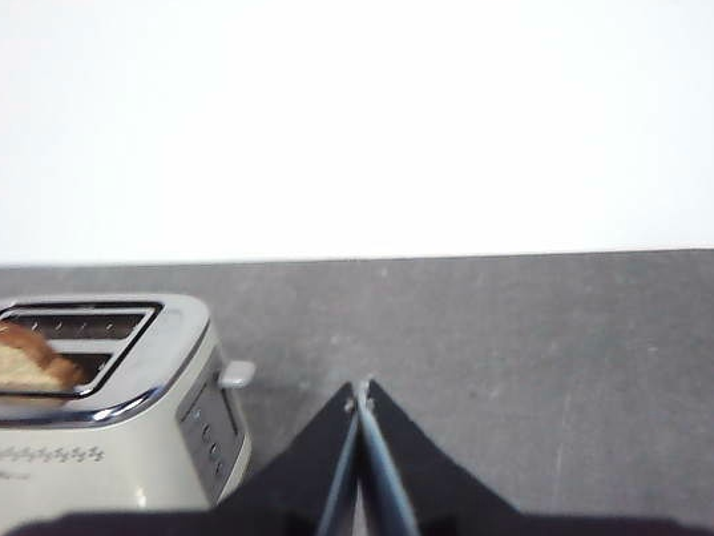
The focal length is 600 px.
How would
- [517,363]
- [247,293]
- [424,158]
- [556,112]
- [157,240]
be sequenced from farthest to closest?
1. [157,240]
2. [247,293]
3. [424,158]
4. [556,112]
5. [517,363]

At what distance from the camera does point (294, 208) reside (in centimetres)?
87.1

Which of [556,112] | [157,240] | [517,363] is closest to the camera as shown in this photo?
[517,363]

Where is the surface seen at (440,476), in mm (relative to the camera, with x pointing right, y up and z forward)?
(12, -31, 88)

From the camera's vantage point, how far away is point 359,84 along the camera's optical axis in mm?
767

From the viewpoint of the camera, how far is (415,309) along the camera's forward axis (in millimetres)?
763

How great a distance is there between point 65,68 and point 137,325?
51.2 centimetres

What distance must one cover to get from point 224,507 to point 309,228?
0.81 meters

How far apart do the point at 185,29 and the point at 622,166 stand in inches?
22.76

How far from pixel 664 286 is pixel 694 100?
8.69 inches

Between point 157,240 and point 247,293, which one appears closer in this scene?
point 247,293

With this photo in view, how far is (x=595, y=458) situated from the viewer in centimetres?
52.9

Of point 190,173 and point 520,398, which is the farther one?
point 190,173

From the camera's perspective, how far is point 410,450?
9.6cm

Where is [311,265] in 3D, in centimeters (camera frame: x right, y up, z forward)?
(-6.8, 0.4, 90.3)

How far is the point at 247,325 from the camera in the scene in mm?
786

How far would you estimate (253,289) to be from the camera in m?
0.86

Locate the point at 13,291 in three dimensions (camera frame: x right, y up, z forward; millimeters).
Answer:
(-542, -38, 955)

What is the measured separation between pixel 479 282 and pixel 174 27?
1.677 feet

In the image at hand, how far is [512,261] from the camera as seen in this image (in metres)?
0.83

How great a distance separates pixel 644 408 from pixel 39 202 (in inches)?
35.12

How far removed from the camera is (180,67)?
2.615 feet

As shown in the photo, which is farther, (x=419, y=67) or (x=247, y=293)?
(x=247, y=293)
